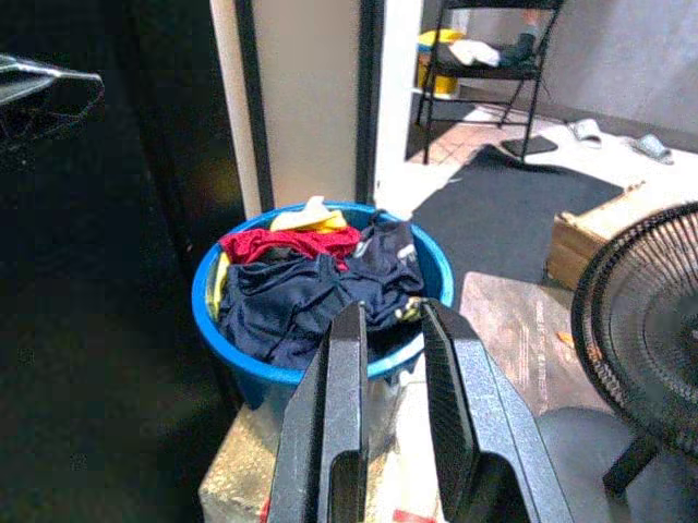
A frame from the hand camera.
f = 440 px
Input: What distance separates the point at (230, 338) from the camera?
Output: 48.6 cm
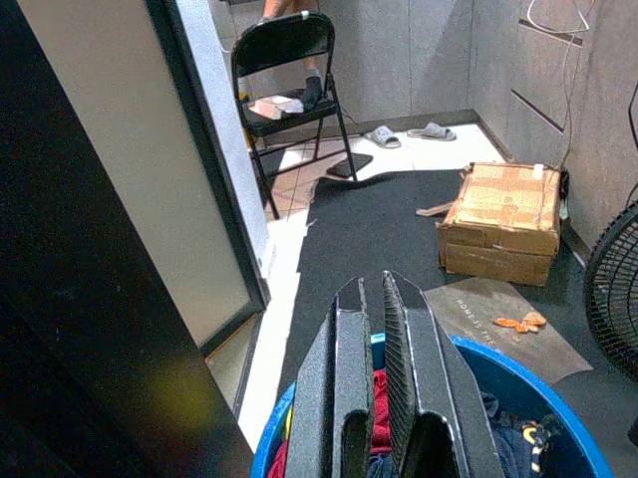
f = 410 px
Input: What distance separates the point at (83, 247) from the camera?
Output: 21.3 cm
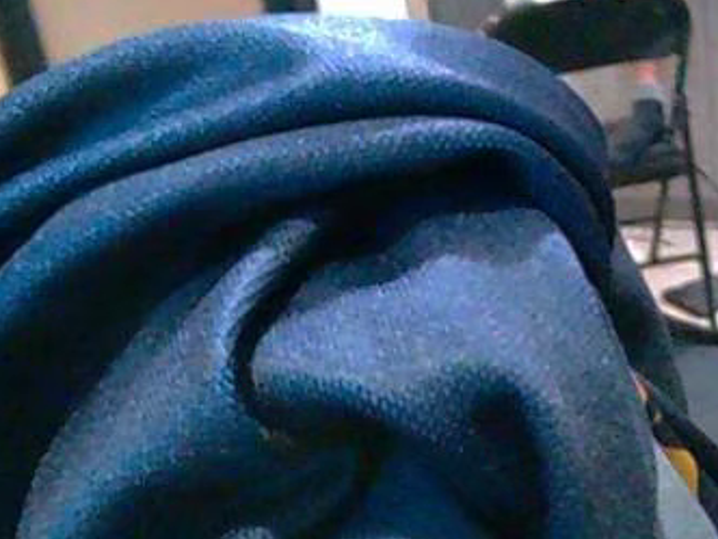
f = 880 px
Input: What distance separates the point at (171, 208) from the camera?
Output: 7.2 cm
